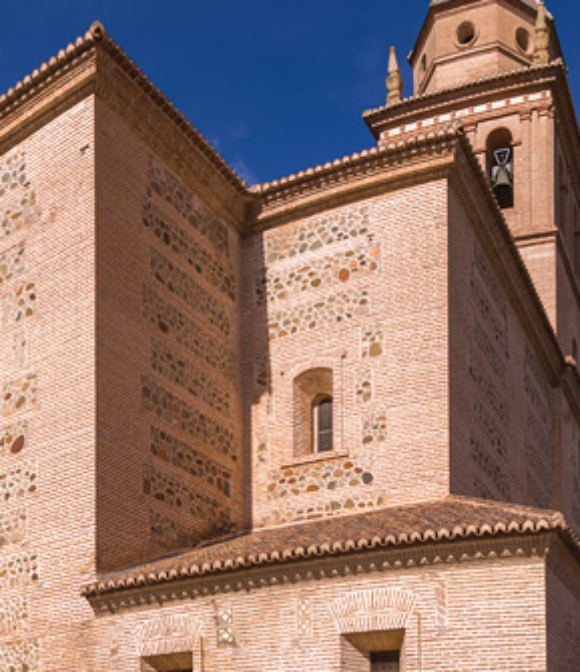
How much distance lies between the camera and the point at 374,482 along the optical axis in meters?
20.2

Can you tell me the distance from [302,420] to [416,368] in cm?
259

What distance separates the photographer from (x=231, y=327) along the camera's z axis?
22.2m

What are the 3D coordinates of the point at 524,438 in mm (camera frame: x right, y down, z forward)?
(4899, 2156, 26293)

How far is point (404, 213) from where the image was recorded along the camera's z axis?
69.0 ft

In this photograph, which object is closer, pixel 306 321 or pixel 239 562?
pixel 239 562

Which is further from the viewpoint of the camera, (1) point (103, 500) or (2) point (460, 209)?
(2) point (460, 209)

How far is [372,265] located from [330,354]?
1.65m

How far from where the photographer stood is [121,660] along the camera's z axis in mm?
17281

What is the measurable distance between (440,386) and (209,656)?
6031 millimetres

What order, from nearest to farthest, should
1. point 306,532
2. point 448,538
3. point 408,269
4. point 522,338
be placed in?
1. point 448,538
2. point 306,532
3. point 408,269
4. point 522,338

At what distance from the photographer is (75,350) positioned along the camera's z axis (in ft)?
61.3

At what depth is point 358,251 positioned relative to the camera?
21374 millimetres

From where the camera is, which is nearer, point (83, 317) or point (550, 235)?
point (83, 317)

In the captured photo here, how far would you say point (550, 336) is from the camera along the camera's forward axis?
2869 centimetres

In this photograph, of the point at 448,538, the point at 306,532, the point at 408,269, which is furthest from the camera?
the point at 408,269

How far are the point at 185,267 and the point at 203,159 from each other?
6.67 feet

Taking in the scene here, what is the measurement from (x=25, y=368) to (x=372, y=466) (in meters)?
5.84

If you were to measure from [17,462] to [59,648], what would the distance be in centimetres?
308

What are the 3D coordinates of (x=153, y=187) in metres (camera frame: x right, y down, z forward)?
(-2.24, -2.43, 20.47)

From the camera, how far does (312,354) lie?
21.5 metres

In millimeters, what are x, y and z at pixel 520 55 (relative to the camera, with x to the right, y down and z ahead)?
(5926, -7224, 33093)

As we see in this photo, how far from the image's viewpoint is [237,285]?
890 inches
